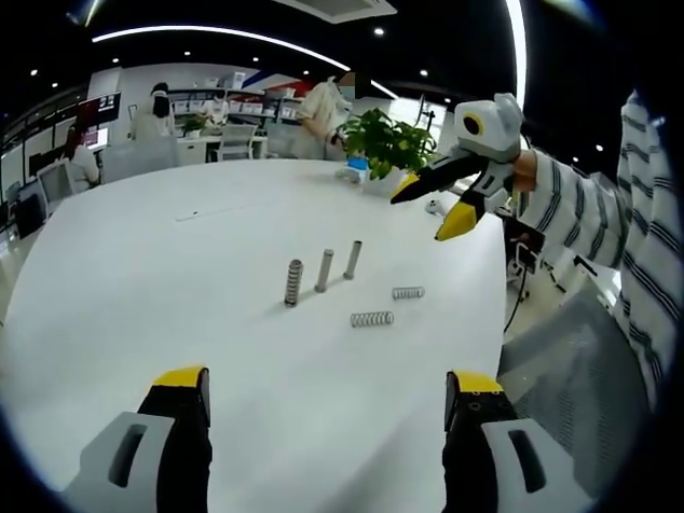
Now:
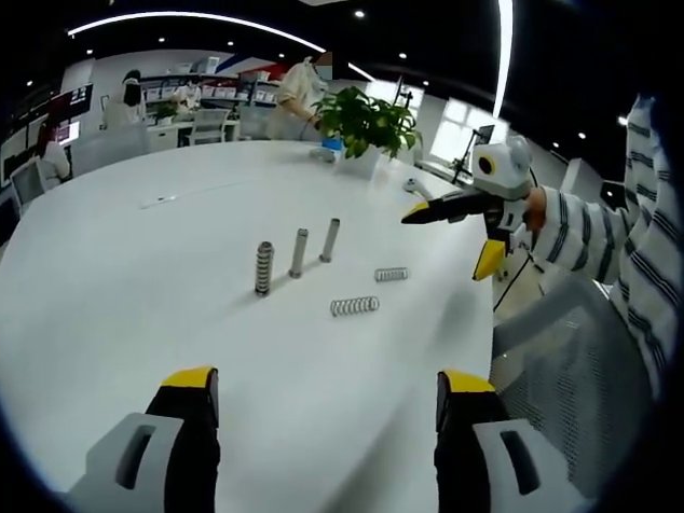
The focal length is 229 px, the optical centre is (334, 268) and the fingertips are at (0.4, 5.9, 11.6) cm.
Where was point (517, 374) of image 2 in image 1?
[523, 392]
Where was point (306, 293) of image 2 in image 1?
[329, 306]
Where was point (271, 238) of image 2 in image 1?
[300, 256]
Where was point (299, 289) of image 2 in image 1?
[323, 302]
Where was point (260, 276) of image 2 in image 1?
[290, 289]
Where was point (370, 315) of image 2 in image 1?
[386, 328]
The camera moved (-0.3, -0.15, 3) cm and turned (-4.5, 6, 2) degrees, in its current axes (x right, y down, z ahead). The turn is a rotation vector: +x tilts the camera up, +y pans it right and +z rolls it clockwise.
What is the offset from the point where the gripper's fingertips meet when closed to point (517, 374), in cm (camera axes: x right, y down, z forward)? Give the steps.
Same point in image 1: (523, 392)
Lens distortion: too large to triangulate
Depth ≈ 19.5 cm
Right of the camera ≈ 23.2 cm
Down from the camera ≈ 13.4 cm
From the fingertips = (right, down, depth) - fingertips = (23.2, 13.4, 19.5) - (0.4, 5.9, 11.6) = (22.8, 7.5, 7.9) cm
Between the fingers? no
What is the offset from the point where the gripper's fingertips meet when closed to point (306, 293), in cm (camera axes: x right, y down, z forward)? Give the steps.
Same point in image 1: (329, 306)
Lens distortion: small
With the camera's turn undone = (329, 306) rotated by (4.5, -6, -2) degrees = (306, 288)
Disparity in y = 288 - 293 = -5 px, too small to triangulate
Depth ≈ 24.4 cm
Right of the camera = (x - centre x) * depth / focal length = (306 - 334) * 24.4 / 229 = -3.0 cm
Down from the camera = (y - centre y) * depth / focal length = (293 - 268) * 24.4 / 229 = 2.7 cm
From the fingertips = (right, down, depth) - fingertips = (-3.0, 2.7, 24.4) - (0.4, 5.9, 11.6) = (-3.4, -3.2, 12.8) cm
Between the fingers? no
